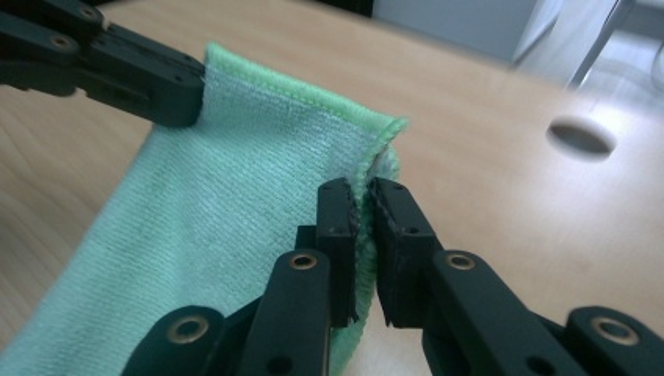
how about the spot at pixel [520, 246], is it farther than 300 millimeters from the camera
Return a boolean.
False
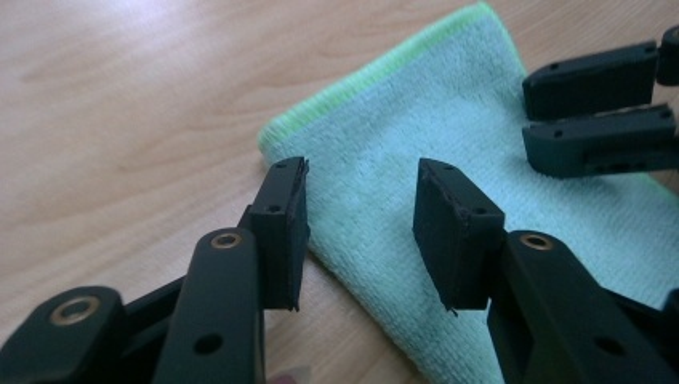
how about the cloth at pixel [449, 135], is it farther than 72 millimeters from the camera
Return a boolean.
True
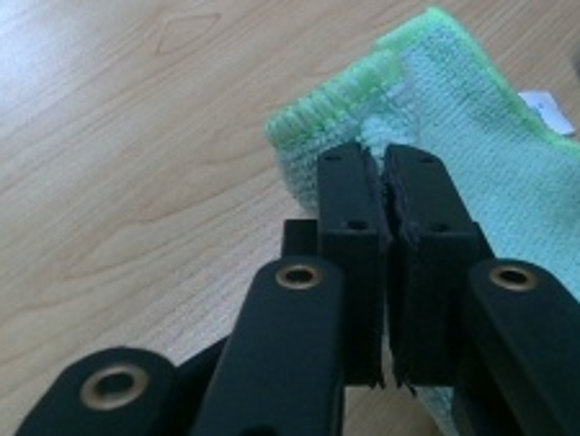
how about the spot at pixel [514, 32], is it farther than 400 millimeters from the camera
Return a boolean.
False
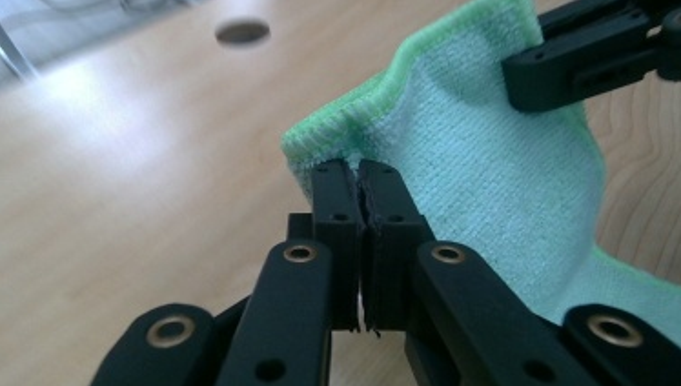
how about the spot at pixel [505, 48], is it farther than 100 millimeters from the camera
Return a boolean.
True
